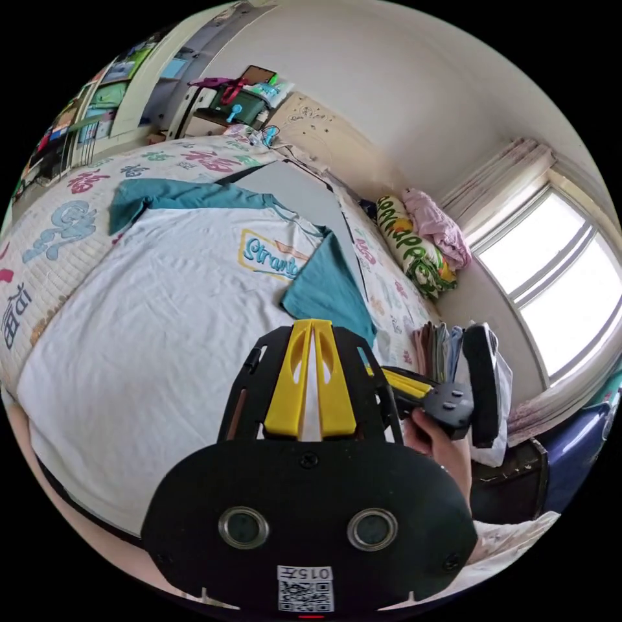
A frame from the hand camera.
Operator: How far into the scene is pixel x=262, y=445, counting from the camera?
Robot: 0.050 metres
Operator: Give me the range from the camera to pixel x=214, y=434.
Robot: 0.218 metres
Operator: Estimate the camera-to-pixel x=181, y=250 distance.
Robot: 0.333 metres
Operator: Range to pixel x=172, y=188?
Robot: 0.399 metres
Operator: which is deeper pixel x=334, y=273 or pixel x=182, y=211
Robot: Pixel x=334, y=273
